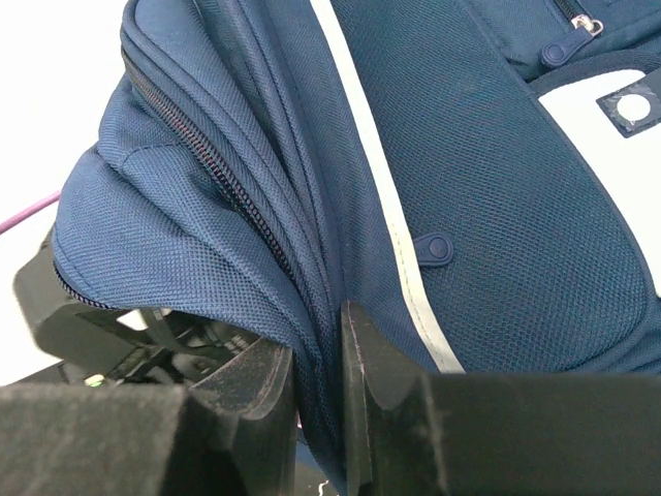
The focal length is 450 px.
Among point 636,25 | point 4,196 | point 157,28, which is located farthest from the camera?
point 4,196

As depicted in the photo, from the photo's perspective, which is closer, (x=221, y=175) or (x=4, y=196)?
(x=221, y=175)

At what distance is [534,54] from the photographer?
0.241 metres

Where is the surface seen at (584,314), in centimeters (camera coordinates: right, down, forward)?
(10.5, 2.8, 18.4)

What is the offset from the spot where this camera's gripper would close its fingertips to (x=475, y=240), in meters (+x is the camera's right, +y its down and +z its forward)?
(0.071, -0.022, 0.046)

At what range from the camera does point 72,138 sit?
473 mm

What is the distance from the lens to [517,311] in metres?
0.186

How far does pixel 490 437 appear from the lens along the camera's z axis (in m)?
0.032

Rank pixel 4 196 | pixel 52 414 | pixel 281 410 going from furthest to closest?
pixel 4 196 → pixel 281 410 → pixel 52 414

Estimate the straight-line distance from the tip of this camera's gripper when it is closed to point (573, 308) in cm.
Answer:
11.5

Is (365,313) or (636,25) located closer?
(365,313)

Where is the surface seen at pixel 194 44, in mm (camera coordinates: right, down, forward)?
(-35, -52, 114)

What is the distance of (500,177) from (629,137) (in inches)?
3.04

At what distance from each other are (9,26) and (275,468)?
1.613 feet

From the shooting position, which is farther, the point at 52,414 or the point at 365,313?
the point at 365,313

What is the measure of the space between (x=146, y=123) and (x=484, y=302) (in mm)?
144

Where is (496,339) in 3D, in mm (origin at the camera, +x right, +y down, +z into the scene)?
(68, 38, 183)

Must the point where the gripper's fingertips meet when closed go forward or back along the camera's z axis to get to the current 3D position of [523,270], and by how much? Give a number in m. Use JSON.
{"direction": "forward", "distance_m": 0.042}

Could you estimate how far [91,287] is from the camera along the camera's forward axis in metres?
0.113

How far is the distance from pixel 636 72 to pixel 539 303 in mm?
141

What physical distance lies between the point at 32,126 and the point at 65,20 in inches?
4.24

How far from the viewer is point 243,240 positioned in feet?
0.362

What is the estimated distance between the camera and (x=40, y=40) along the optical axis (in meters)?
0.418

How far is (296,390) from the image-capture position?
0.342 feet

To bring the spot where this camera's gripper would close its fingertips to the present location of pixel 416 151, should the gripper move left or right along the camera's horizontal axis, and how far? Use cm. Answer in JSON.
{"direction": "right", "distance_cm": 5.0}

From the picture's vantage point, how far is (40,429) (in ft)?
0.105

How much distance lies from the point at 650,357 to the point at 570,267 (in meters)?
0.050
